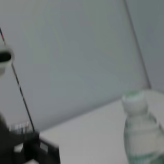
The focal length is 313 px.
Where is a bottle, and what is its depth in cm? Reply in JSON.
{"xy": [142, 133], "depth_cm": 40.2}
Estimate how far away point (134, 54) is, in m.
0.931
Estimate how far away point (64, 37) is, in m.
0.868
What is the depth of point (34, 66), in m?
0.855
